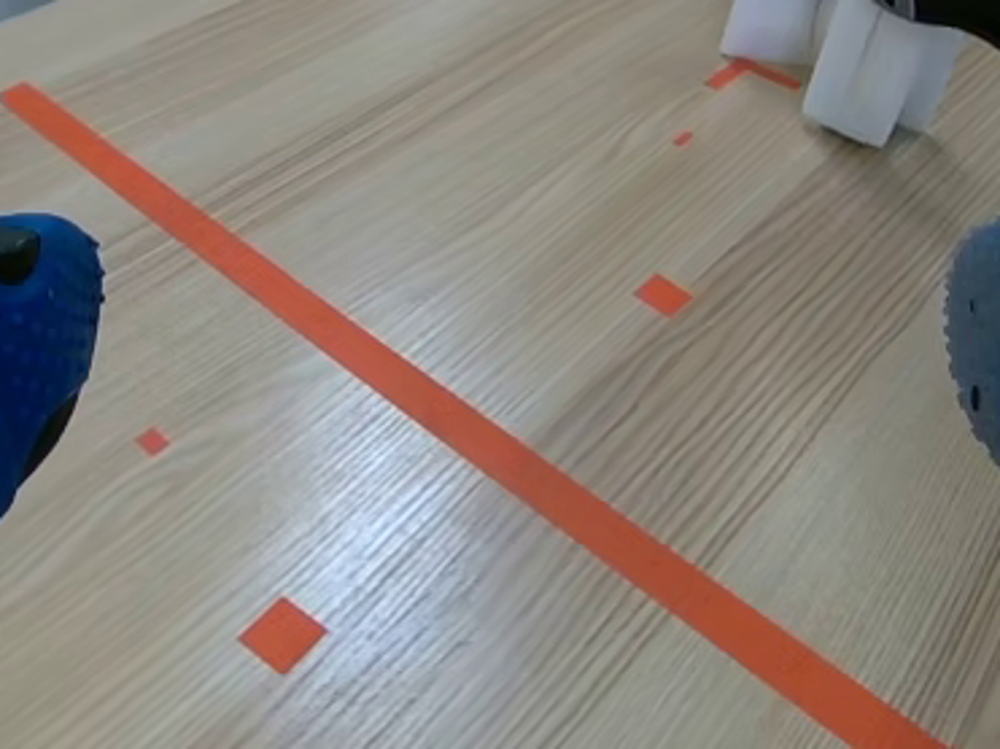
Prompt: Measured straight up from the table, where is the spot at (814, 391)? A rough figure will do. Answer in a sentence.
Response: The spot at (814, 391) is 0.00 meters above the table.

